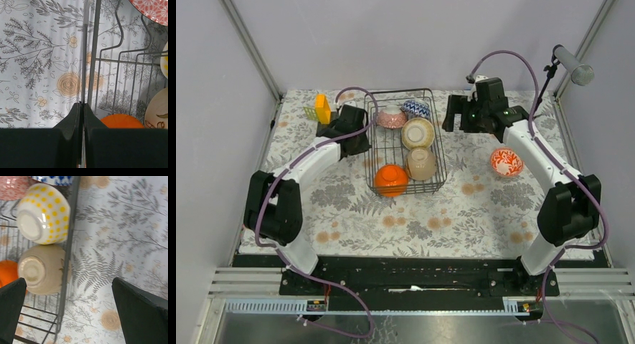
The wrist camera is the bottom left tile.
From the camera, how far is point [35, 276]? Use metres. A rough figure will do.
~0.28 m
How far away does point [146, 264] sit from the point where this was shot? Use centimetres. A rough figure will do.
~32 cm
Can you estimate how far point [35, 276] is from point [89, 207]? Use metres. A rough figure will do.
~0.19 m
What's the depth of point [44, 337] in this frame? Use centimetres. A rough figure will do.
~38 cm
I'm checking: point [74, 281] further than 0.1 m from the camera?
yes
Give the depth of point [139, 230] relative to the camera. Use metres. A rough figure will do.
~0.32 m
